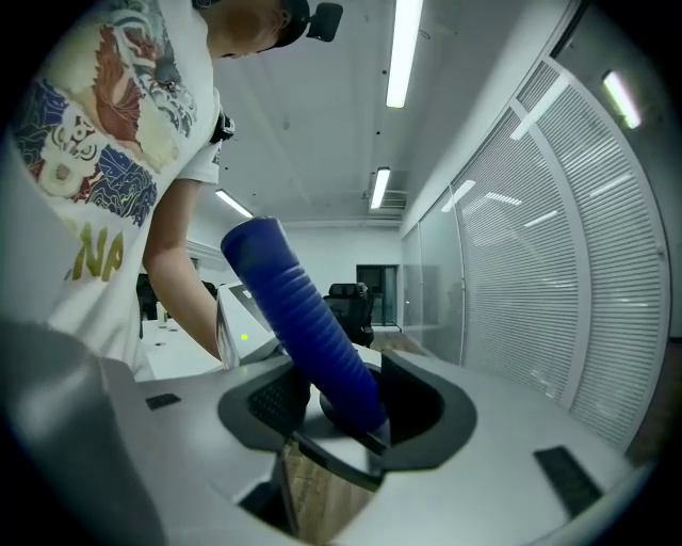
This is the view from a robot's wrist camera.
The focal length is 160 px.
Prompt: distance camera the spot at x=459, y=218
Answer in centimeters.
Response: 162.8 cm

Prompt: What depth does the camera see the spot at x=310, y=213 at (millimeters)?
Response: 4646 mm

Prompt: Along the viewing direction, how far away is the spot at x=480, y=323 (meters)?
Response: 1.278 m

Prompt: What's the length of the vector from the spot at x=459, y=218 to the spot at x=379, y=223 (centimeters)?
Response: 270.2 cm

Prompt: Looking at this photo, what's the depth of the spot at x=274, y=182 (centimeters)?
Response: 338.4 cm

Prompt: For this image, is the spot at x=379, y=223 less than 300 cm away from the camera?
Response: no

